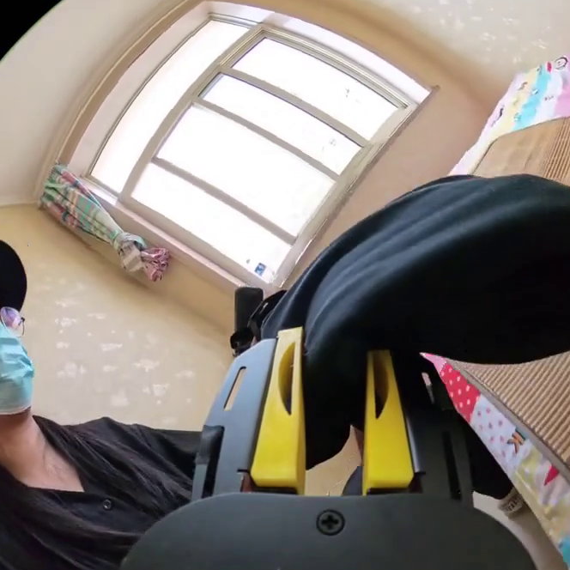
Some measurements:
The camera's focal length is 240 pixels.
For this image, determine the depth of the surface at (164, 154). 1.58 metres
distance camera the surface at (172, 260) 1.51 metres
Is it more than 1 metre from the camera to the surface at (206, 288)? Yep
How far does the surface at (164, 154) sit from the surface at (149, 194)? 0.31 metres
